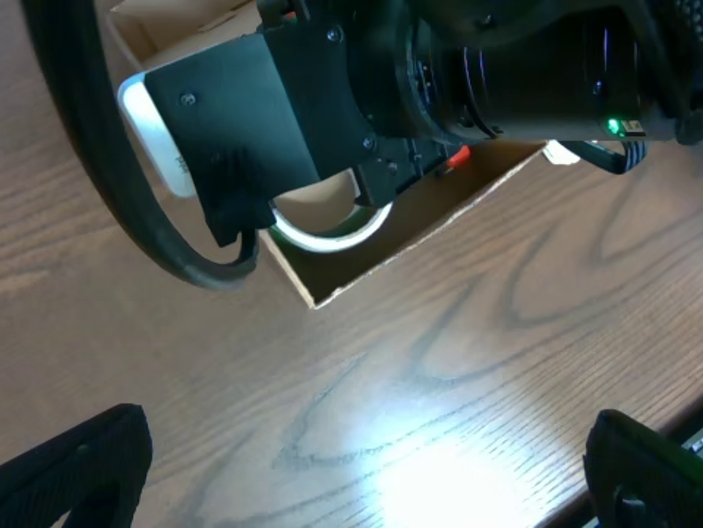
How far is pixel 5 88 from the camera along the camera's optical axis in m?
0.372

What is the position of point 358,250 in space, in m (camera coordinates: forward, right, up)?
(0.381, 0.006, 0.011)

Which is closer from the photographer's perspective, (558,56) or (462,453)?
(558,56)

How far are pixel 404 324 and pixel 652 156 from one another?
0.914 feet

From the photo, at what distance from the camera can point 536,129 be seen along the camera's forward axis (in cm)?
13.5

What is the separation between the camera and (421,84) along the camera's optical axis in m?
0.150

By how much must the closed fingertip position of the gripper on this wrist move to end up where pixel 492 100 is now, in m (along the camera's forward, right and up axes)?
(0.042, 0.039, 0.082)

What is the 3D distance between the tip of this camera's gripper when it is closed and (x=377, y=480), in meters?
0.308

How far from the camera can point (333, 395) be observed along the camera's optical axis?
0.374 metres

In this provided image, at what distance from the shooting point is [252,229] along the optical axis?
0.550ft

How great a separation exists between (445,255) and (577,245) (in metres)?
0.120

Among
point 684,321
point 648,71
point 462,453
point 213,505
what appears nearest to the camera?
point 648,71

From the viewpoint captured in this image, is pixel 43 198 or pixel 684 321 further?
pixel 684 321

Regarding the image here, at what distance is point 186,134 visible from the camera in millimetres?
151

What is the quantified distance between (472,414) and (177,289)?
0.254 metres

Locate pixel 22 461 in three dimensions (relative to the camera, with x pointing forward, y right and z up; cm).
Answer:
(7.0, -4.8, -2.9)

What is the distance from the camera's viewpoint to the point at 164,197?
14.76 inches

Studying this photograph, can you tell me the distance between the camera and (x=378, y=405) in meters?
0.377

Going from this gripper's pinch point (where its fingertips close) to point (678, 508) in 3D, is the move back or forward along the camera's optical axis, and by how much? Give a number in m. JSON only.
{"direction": "back", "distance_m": 0.028}

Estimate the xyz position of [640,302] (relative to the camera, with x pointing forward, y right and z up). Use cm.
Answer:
(41.0, 25.6, -3.4)

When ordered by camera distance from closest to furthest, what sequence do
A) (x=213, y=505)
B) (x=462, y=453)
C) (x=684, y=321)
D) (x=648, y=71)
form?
(x=648, y=71) < (x=213, y=505) < (x=462, y=453) < (x=684, y=321)

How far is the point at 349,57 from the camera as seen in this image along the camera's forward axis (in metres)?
0.164

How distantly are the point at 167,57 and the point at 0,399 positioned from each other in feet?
0.917

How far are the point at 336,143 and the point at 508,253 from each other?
27.1cm

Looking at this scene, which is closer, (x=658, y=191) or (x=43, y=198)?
(x=43, y=198)

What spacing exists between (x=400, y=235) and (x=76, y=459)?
328mm

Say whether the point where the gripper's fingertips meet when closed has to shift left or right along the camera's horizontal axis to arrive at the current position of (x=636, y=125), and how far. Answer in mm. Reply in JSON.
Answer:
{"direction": "right", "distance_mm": 68}
